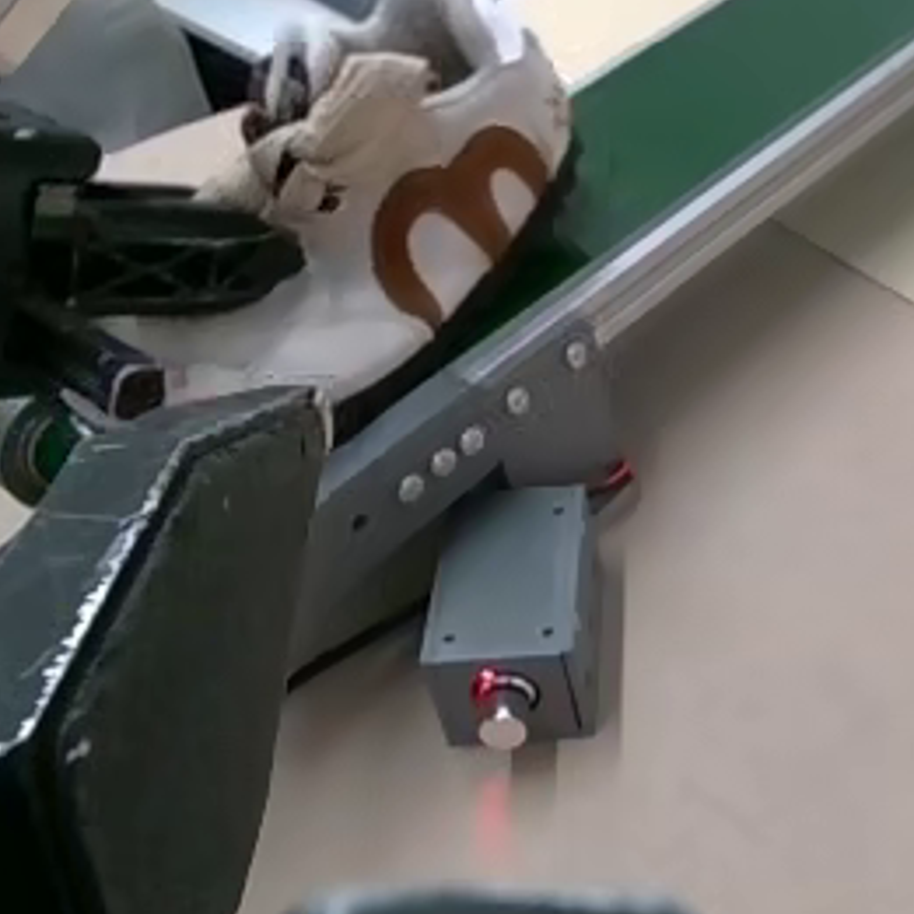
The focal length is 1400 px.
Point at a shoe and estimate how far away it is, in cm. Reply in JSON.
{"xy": [404, 152], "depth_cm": 35.9}
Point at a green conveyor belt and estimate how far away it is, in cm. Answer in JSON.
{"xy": [670, 117], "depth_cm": 44.9}
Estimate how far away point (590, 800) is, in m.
0.324
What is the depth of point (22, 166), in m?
0.288
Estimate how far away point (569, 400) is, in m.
0.373
